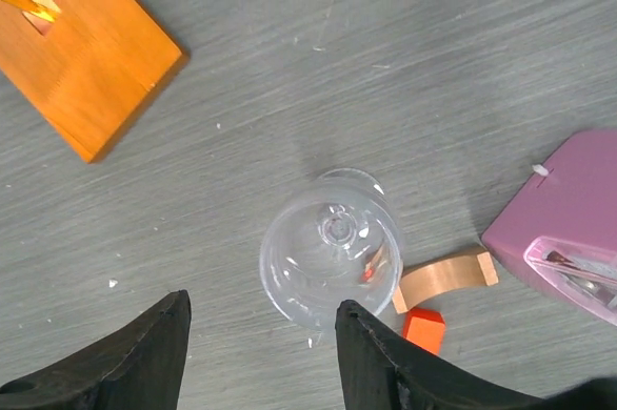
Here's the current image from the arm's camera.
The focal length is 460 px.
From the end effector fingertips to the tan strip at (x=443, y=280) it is 23cm.
